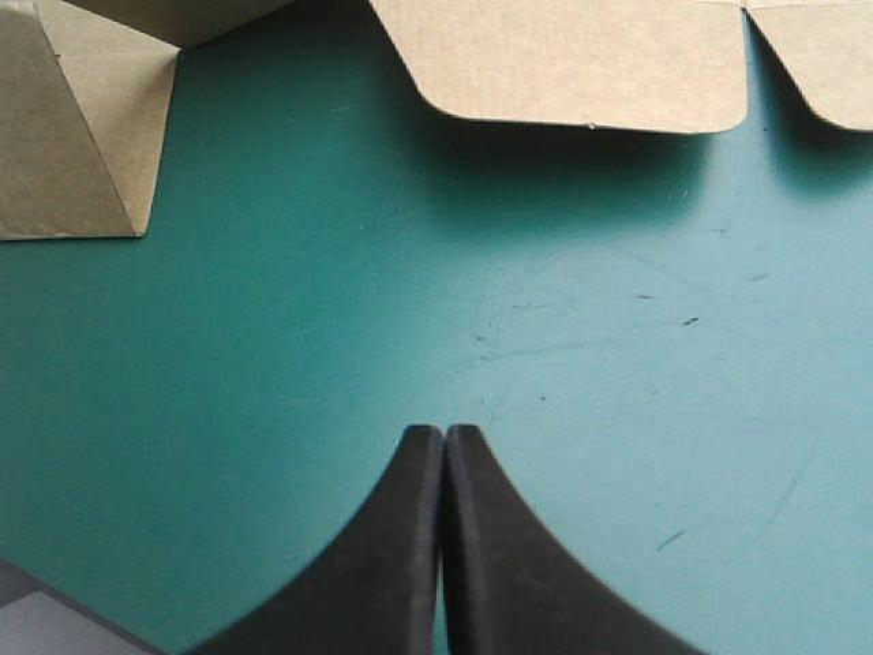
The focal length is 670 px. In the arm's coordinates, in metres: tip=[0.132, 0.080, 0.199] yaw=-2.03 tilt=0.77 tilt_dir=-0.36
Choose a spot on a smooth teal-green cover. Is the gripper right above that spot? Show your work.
Smooth teal-green cover: at (362, 265)
Spot straight below the gripper: (469, 527)
Gap right in the picture ≈ -0.043 m
Gap up in the picture ≈ 0.101 m
Picture right, in the arm's axes = (cos(yaw), sin(yaw)) = (cos(-2.03), sin(-2.03)) = (-0.443, -0.896)
Picture up, in the arm's axes = (-sin(yaw), cos(yaw)) = (0.896, -0.443)
Move = gap right · picture right + gap up · picture up = -0.043 · (-0.443, -0.896) + 0.101 · (0.896, -0.443) = (0.110, -0.006) m
Goal = tip + move = (0.132, 0.080) + (0.110, -0.006) = (0.242, 0.074) m
Distance to move = √(0.110² + (-0.006)²) = 0.110 m
Lined up (within 0.02 m)? 0.110 ≥ 0.02, so no
